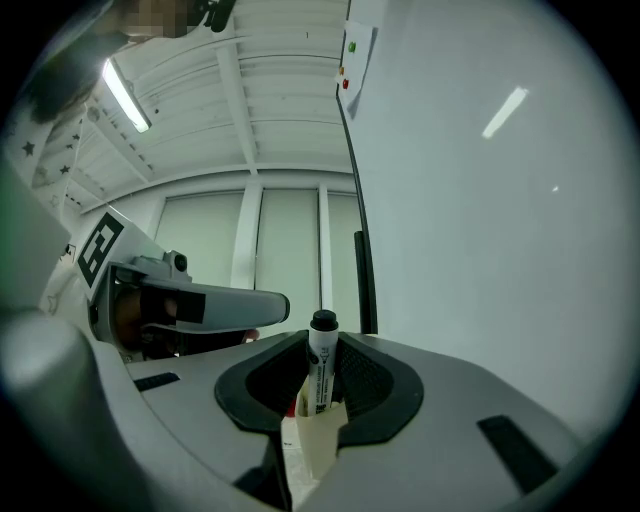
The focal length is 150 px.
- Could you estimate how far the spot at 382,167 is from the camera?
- The depth is 176 mm.
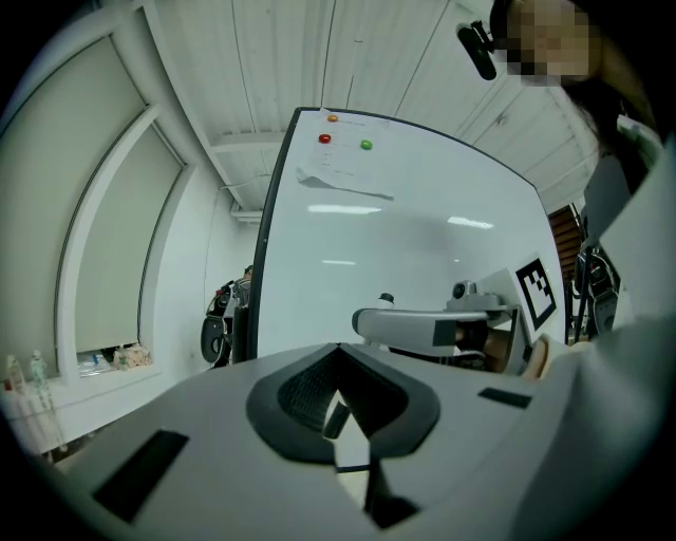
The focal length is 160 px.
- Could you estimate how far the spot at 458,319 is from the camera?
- The depth is 86 mm.
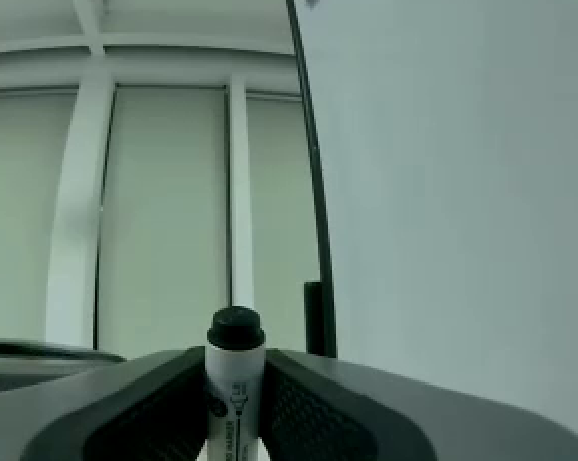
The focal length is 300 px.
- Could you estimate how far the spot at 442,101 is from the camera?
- The depth is 120 mm.
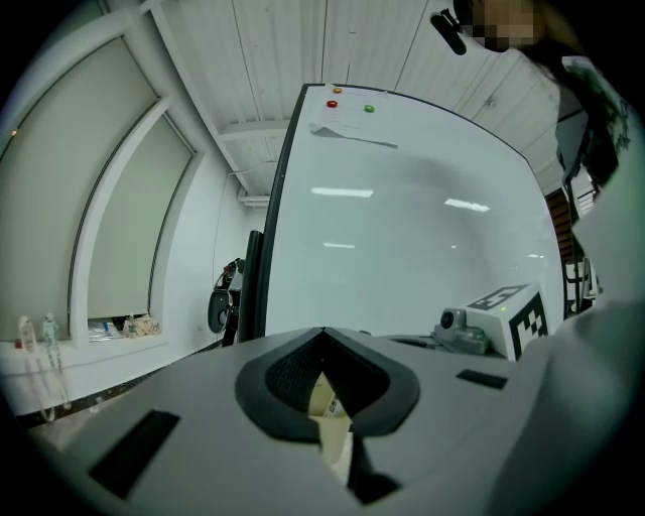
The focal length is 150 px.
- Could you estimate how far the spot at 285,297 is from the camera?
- The depth is 225 mm.
